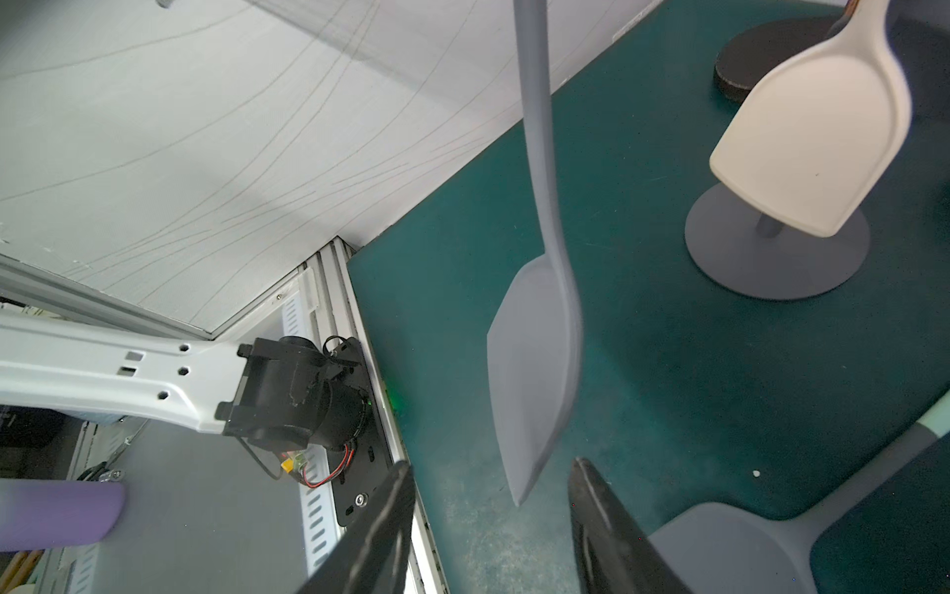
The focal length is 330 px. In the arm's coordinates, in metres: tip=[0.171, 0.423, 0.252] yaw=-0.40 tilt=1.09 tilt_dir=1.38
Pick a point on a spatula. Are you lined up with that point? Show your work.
Spatula: pixel (816, 132)
Where the gripper would land if lowered straight down: (588, 514)
Error right in the picture ≈ 0.181 m
Error up in the picture ≈ 0.180 m
Picture right, in the arm's axes = (cos(yaw), sin(yaw)) = (cos(-0.40), sin(-0.40)) = (0.921, -0.389)
Picture up, in the arm's axes = (-sin(yaw), cos(yaw)) = (0.389, 0.921)
Move = error right * picture right + error up * picture up = 0.181 * (0.921, -0.389) + 0.180 * (0.389, 0.921) = (0.237, 0.095) m
Target = tip + move = (0.171, 0.423) + (0.237, 0.095) = (0.408, 0.518) m
Distance to move = sqrt(0.237^2 + 0.095^2) = 0.255 m
Lined up (within 0.02 m)? 0.255 >= 0.02, so no
